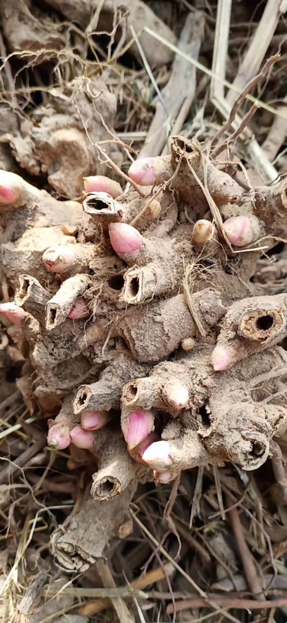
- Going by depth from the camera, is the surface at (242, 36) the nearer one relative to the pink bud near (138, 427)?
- no
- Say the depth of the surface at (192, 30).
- Depth: 59.3 cm.
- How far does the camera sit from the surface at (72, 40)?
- 57.0 cm, roughly.
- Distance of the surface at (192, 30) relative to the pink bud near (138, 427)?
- Straight line: 36.6 cm.
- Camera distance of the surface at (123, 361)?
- Maybe 44.1 cm.
